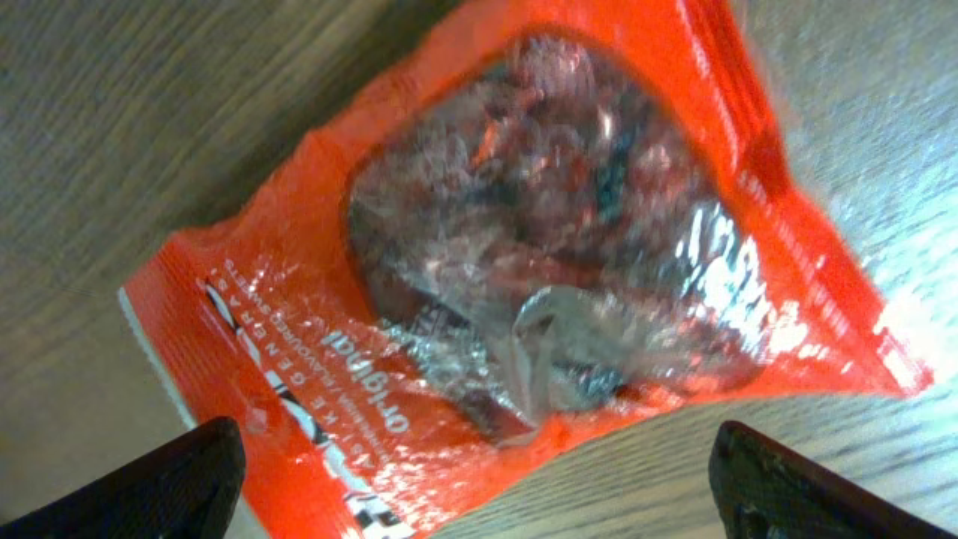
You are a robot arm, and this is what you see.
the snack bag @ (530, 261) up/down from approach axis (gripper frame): Up by 3.0 centimetres.
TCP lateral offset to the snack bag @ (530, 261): Right by 1.2 centimetres.
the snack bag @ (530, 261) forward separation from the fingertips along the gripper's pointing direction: 2.3 centimetres.
